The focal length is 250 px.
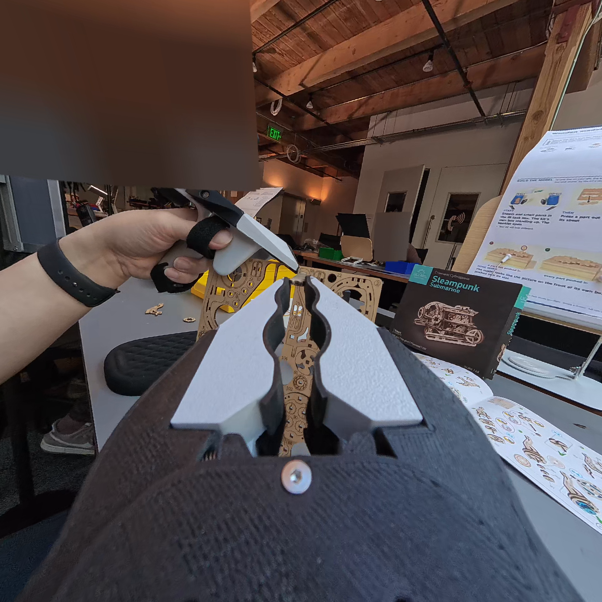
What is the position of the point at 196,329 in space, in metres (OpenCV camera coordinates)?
(-0.202, 0.055, 0.487)

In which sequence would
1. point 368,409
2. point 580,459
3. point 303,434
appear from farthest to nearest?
1. point 580,459
2. point 303,434
3. point 368,409

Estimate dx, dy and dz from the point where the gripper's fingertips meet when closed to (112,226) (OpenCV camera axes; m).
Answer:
(-0.161, -0.051, 0.064)

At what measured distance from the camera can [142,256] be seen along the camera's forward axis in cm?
23.8

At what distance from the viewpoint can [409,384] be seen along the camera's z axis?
2.90 inches

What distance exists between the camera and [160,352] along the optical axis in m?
0.35

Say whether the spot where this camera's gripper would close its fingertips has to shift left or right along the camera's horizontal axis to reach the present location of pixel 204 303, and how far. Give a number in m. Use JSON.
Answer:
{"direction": "left", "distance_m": 0.092}

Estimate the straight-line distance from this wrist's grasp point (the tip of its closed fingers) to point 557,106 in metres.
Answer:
3.21

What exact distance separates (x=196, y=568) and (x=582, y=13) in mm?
3537

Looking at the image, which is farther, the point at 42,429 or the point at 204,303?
the point at 42,429

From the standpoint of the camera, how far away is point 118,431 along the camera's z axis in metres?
0.06

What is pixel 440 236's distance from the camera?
14.555ft

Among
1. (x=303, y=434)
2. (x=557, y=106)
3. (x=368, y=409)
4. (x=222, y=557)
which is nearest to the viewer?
(x=222, y=557)

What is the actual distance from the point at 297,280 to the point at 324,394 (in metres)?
0.14

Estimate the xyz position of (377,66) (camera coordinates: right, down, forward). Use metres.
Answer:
(1.107, -3.413, 3.678)

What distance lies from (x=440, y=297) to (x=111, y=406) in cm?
54.7

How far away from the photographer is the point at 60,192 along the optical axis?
520 millimetres

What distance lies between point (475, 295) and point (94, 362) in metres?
0.62

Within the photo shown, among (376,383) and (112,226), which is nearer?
(376,383)

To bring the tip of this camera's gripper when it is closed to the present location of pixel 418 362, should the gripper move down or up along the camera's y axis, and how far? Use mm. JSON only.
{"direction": "down", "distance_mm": 33}

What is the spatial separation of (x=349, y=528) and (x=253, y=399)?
0.116 feet

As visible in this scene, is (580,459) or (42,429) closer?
(580,459)

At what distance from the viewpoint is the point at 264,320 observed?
99mm

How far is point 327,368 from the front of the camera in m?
0.08

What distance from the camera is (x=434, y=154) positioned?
4.38 m

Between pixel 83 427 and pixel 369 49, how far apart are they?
4.46 m

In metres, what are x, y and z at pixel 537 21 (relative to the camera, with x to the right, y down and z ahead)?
(2.495, -2.947, 2.660)
